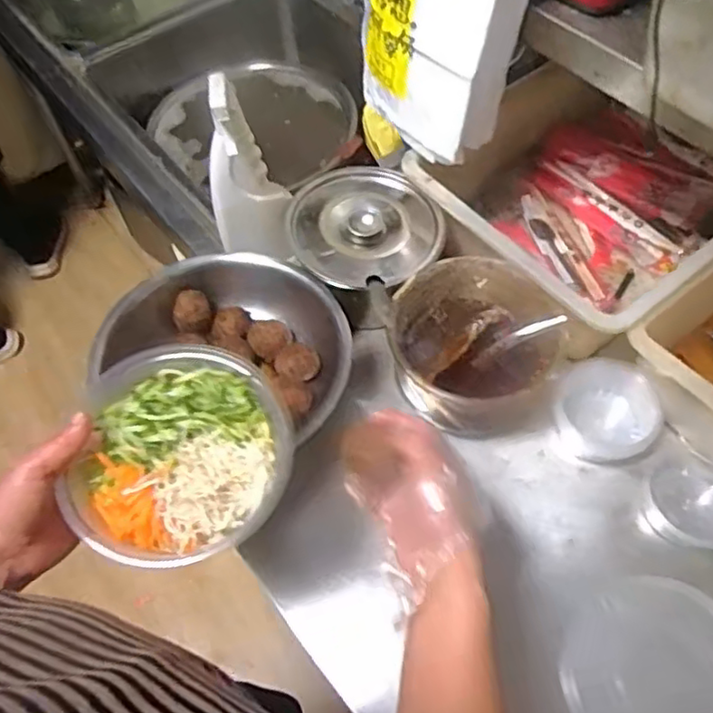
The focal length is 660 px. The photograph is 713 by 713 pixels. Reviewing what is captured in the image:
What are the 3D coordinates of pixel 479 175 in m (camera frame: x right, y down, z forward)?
(0.169, -0.249, 0.916)

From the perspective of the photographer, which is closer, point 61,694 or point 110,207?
point 61,694

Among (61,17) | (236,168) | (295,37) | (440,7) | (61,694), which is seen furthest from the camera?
(61,17)

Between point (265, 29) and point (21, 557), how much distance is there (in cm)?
106.2

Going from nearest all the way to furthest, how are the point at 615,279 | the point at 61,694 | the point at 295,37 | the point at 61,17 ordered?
the point at 61,694 → the point at 615,279 → the point at 295,37 → the point at 61,17

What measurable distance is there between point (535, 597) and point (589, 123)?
60.5cm

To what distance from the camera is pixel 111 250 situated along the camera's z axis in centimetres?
191.2

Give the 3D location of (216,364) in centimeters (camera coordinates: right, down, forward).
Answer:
(-10.9, 0.6, 51.9)

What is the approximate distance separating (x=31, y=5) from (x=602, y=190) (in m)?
1.232

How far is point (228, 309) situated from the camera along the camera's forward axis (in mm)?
752

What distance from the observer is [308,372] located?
2.363 ft

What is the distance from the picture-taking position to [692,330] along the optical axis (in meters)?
0.755

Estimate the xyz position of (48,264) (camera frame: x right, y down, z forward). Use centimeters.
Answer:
(-86.0, -25.6, 185.1)

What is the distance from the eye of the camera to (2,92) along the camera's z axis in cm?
161.6

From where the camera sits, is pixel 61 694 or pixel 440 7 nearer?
pixel 61 694

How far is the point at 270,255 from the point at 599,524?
45.9 centimetres

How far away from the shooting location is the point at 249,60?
4.069 feet

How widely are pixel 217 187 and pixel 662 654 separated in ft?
2.051

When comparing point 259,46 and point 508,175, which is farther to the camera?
point 259,46

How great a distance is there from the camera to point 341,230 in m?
0.767

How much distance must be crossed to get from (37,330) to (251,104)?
0.975m

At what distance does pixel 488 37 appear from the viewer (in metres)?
0.596

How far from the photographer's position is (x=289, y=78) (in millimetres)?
1250
